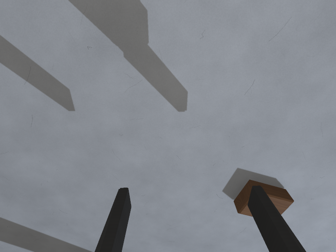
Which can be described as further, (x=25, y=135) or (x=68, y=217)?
(x=68, y=217)

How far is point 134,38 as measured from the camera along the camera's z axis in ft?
0.414

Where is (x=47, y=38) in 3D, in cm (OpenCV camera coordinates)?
(-8.7, -6.3, 12.8)

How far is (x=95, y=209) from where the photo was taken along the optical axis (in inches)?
8.51

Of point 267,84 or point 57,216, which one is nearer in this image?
point 267,84

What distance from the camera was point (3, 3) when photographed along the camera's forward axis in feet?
0.387

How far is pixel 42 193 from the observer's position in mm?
204

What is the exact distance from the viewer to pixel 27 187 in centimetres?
20.1

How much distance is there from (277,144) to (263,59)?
82 mm

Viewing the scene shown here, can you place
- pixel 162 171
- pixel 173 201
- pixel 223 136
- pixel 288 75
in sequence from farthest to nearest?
pixel 173 201
pixel 162 171
pixel 223 136
pixel 288 75

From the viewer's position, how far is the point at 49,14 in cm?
12.1

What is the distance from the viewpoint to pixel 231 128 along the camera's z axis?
15.9 centimetres

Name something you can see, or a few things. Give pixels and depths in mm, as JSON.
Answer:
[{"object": "block", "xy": [271, 191], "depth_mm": 181}]

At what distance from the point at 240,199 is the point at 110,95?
16.9cm

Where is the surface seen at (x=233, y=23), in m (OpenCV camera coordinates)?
(0.045, -0.070, 0.121)

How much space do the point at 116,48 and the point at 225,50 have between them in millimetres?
80

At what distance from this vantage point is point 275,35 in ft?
0.405

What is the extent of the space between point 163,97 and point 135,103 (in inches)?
0.95
